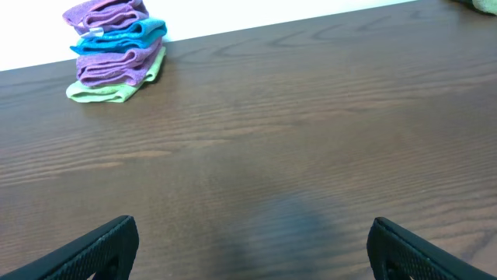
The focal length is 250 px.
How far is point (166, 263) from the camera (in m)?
0.223
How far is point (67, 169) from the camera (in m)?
0.313
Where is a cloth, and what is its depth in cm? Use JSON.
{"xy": [88, 47], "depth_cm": 40.1}
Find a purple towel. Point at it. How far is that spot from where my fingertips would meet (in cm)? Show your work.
Where the fingertips would meet: at (247, 229), depth ≈ 9.5 cm
Purple towel: at (107, 68), depth ≈ 39.7 cm
Forward = object depth − fingertip depth = 39.7 − 9.5 = 30.2 cm
Right of the fingertips ≈ -22.6 cm
Down from the fingertips ≈ -14.7 cm
Distance = √(forward² + right² + down²) = √(30.2² + (-22.6)² + (-14.7)²) = 40.5 cm
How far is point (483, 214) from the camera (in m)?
0.231
